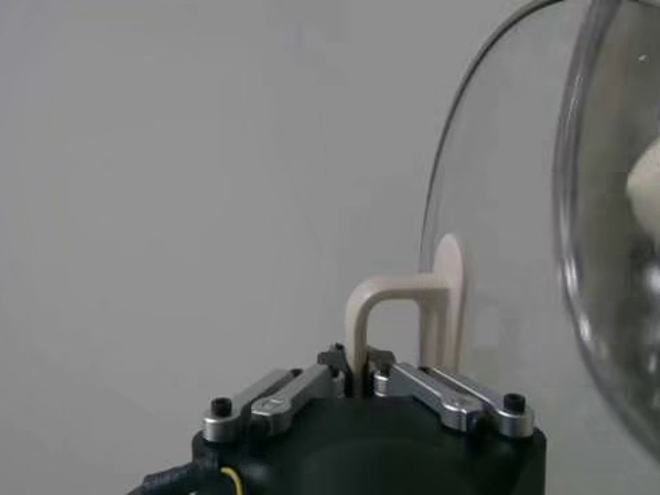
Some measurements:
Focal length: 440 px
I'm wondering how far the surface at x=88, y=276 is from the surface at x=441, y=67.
Roughly 50.6 cm.
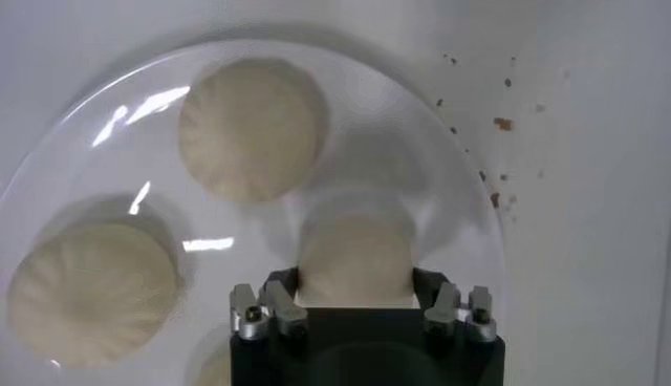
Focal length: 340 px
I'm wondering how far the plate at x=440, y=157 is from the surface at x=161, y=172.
Roughly 18.1 cm.
